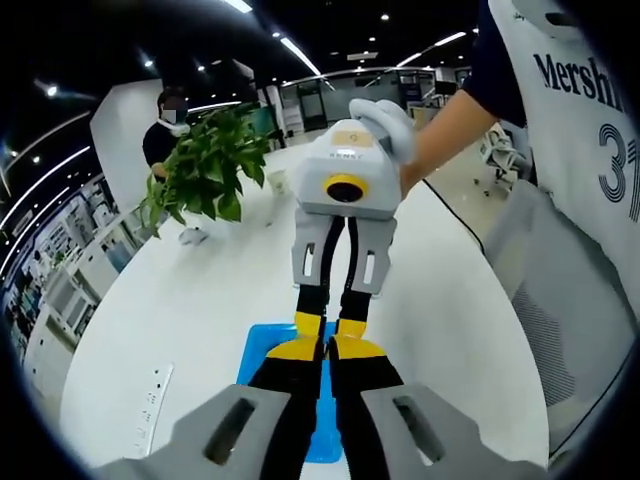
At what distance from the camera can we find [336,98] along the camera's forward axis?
16.133 ft

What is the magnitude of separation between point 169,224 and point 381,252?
40.61 inches

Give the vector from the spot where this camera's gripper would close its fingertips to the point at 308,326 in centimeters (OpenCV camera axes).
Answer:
(-1.5, 0.6, 3.3)

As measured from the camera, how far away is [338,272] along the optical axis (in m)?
0.375

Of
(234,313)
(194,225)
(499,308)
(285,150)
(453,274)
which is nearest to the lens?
(499,308)

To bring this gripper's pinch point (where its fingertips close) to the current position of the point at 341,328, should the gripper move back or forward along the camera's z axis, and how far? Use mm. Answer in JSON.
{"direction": "forward", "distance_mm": 30}

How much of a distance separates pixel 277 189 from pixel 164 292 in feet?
1.593

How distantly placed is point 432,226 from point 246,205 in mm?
614

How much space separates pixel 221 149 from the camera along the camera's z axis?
396 mm

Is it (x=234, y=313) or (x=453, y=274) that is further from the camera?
(x=234, y=313)

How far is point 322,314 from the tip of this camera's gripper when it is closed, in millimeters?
36

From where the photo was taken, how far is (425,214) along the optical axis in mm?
461

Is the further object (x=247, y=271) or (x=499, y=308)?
(x=247, y=271)

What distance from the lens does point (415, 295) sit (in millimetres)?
298

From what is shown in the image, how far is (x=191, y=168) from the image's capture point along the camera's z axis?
39.0 centimetres

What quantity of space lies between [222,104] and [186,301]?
5540 millimetres

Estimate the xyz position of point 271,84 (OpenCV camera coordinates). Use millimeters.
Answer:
(-1500, -4470, 4701)

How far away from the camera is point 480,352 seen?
0.191m

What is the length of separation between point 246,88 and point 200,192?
157.9cm

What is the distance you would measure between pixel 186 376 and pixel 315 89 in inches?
252.35

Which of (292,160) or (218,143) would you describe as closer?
(218,143)

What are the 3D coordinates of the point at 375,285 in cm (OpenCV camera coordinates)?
(3.9, 3.4, 15.3)

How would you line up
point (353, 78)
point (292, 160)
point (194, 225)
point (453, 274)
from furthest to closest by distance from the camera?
point (353, 78) > point (292, 160) > point (194, 225) > point (453, 274)

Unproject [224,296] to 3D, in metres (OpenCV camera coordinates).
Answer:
(-0.199, 0.112, 0.379)

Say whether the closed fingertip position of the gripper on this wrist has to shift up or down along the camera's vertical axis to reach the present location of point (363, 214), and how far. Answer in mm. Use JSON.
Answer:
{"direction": "up", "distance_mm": 79}

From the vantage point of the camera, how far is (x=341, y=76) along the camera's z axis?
14.816 ft

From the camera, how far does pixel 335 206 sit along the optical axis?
15.3cm
